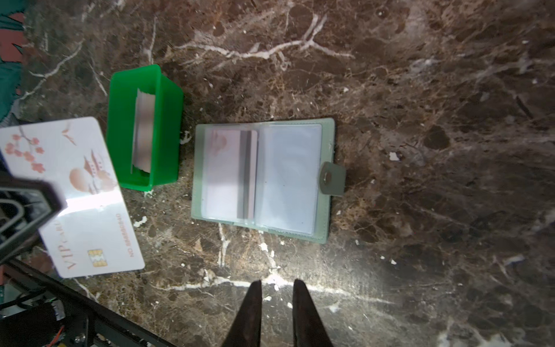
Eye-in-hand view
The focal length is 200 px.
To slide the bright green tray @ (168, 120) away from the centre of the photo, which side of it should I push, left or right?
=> Right
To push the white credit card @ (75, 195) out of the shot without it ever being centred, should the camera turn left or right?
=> Right
